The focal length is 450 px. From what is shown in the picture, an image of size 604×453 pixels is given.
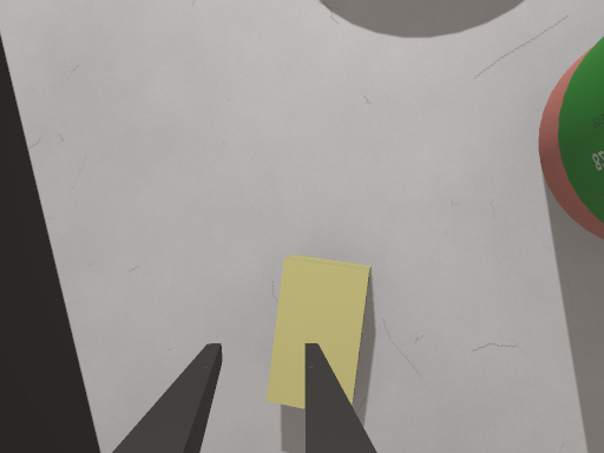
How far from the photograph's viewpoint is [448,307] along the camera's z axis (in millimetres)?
132

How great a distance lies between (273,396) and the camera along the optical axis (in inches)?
4.90

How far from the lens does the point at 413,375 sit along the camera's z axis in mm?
134

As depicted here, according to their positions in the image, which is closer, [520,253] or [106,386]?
[520,253]

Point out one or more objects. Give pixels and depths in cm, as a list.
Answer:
- block (317, 317): 12.2 cm

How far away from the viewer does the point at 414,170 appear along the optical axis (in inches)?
5.26

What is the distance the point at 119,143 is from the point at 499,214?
0.402 ft

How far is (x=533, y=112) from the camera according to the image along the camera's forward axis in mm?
128

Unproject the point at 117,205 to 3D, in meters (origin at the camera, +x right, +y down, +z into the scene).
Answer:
(-0.062, -0.007, 0.151)

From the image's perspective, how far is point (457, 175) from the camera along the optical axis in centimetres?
13.1

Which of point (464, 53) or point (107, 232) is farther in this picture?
point (107, 232)

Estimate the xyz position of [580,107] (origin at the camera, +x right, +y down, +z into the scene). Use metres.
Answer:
(0.062, -0.026, 0.100)

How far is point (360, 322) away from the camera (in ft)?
0.394

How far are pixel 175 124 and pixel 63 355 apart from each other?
4.163 ft

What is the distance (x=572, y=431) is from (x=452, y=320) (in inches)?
1.73

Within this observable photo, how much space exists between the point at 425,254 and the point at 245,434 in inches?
3.16

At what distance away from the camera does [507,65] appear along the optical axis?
0.129 meters
